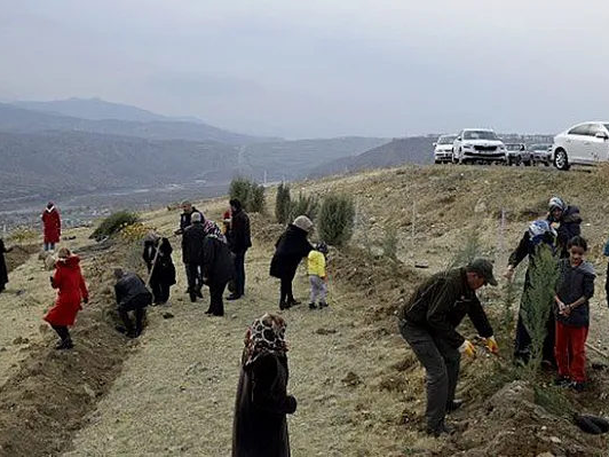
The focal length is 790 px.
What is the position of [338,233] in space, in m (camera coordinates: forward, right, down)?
(17.99, 0.77, 0.10)

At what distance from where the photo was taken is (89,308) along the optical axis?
1332cm

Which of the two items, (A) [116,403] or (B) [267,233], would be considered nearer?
(A) [116,403]

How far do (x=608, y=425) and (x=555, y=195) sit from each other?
13834 millimetres

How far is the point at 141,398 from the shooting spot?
30.2ft

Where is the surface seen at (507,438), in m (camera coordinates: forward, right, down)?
(5.95, 1.53, 1.58)

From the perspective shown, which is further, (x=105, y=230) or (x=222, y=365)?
(x=105, y=230)

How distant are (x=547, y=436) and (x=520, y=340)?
1.99 m

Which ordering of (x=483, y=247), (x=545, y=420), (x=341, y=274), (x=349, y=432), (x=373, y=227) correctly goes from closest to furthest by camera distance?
(x=545, y=420), (x=349, y=432), (x=341, y=274), (x=483, y=247), (x=373, y=227)

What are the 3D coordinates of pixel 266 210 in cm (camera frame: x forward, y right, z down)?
(2606, -126, -60)

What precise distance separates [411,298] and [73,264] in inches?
225

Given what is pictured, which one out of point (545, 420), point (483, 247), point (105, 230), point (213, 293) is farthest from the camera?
point (105, 230)

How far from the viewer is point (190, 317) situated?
1238 centimetres

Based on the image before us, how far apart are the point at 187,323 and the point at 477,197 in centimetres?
1179

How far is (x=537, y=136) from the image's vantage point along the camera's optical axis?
71506 mm

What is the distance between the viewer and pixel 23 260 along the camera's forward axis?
977 inches

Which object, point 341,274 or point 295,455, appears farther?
point 341,274

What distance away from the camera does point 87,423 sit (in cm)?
872

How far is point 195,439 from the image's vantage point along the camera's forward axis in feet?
25.6

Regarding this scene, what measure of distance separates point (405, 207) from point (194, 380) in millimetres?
14724

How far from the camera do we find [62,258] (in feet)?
34.7

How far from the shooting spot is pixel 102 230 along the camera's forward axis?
30.1 metres

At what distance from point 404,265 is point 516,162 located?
16.2m
